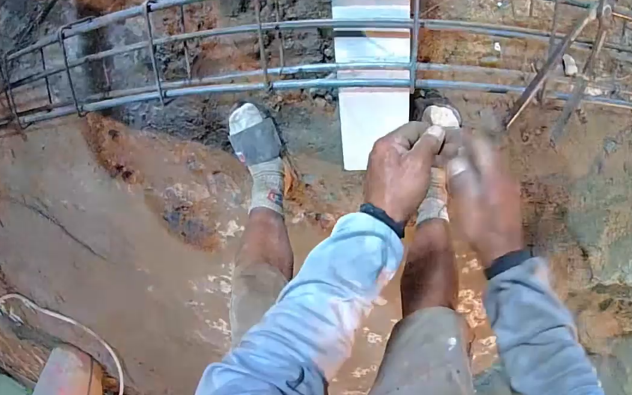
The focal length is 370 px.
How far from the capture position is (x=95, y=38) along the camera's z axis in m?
0.733

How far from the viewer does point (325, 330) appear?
1.028ft

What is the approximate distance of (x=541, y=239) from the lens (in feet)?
2.678

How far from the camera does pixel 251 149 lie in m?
0.768

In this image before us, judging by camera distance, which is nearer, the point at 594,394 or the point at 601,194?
the point at 594,394

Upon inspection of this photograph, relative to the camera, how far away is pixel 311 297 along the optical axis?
31.8cm

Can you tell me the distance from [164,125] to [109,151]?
0.237m

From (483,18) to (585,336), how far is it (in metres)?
1.265

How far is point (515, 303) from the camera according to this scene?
1.016 feet

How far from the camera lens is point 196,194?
3.171 feet

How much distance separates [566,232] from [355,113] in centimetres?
66.2

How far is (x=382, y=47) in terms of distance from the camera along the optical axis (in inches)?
18.13

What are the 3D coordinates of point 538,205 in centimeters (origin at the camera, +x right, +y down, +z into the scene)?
(54.0, 1.9, 78.6)

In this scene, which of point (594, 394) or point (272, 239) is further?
point (272, 239)

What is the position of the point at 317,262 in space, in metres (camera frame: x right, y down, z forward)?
(0.001, 0.061, 0.345)

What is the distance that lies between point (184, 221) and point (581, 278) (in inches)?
44.32

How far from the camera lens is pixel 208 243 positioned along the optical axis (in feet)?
3.535

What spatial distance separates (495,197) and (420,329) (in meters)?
0.303

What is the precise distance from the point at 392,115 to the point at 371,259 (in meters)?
0.257

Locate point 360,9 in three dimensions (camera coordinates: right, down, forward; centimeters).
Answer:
(5.1, -24.5, 43.5)
